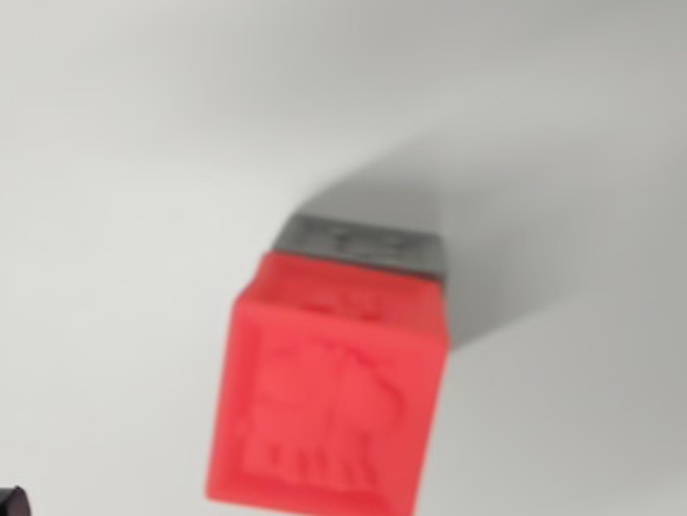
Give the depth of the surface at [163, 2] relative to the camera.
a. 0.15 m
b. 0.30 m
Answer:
b. 0.30 m
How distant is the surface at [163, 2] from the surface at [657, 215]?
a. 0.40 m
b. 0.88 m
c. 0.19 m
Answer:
c. 0.19 m
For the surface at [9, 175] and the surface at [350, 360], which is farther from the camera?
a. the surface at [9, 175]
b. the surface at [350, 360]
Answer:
a. the surface at [9, 175]
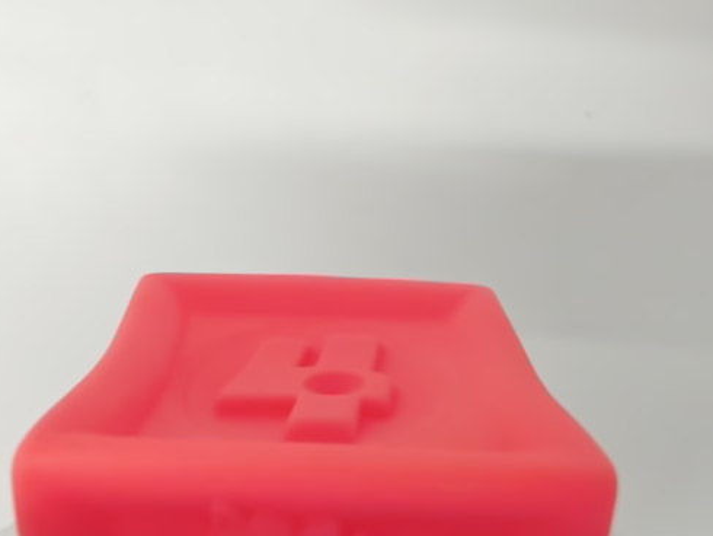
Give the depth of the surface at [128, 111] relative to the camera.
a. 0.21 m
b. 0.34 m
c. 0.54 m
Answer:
a. 0.21 m
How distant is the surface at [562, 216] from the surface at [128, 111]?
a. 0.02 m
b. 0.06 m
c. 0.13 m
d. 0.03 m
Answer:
c. 0.13 m
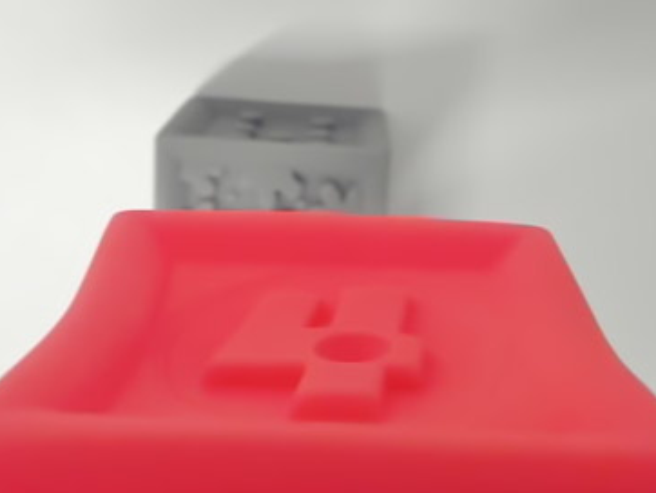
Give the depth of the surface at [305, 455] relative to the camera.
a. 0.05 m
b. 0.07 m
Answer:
b. 0.07 m
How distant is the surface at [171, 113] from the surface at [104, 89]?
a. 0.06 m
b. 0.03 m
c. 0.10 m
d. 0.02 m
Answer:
d. 0.02 m
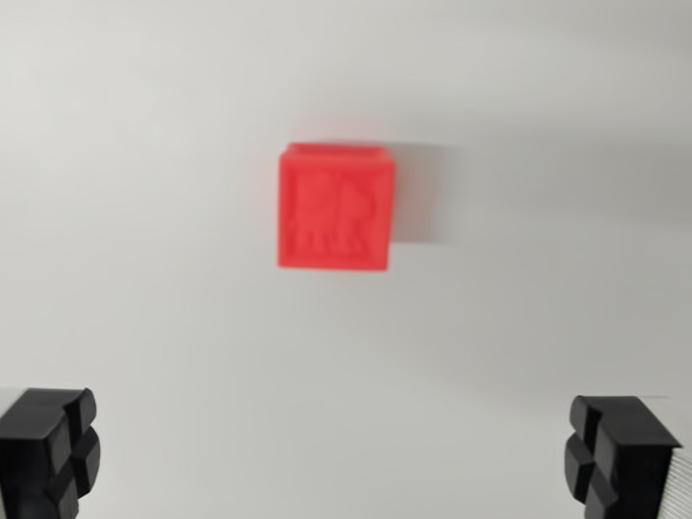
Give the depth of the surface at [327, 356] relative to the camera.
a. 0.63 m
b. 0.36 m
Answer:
b. 0.36 m
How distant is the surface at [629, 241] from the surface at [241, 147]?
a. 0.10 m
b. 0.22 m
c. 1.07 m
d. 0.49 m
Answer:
b. 0.22 m
